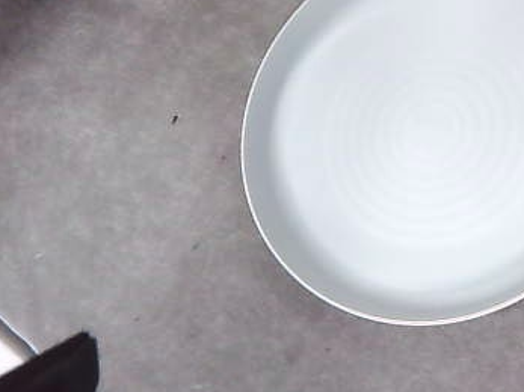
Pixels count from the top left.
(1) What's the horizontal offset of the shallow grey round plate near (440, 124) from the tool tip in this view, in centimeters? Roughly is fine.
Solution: Something like 4 cm to the right.
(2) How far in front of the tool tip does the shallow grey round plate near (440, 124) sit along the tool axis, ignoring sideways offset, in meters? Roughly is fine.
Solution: About 0.21 m.
